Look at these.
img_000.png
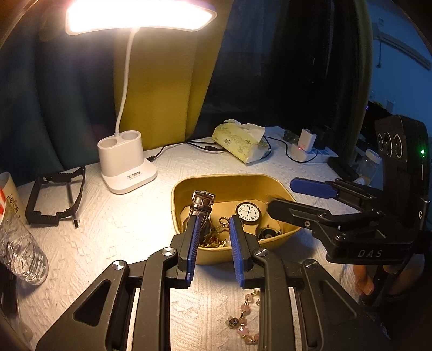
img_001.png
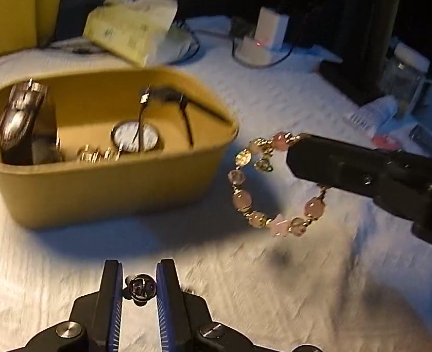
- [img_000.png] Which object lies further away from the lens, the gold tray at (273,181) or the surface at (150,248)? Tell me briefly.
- Looks like the gold tray at (273,181).
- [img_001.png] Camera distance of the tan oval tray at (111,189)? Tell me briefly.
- Roughly 16.8 cm.
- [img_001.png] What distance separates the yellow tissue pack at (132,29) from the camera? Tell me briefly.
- That's 33.9 cm.
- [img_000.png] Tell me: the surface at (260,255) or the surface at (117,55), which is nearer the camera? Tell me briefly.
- The surface at (260,255) is closest.
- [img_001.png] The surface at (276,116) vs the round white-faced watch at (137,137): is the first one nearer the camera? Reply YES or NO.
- NO.
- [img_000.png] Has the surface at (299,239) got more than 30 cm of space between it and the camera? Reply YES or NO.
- NO.
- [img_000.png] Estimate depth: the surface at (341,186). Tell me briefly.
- Somewhere near 15.0 cm.
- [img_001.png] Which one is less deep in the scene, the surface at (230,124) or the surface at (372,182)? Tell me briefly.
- That's the surface at (372,182).
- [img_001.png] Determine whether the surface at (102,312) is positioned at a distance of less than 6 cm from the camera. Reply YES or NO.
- NO.
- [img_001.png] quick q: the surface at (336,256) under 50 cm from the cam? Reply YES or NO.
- YES.
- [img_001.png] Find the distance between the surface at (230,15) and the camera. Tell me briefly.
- Looks like 72.8 cm.
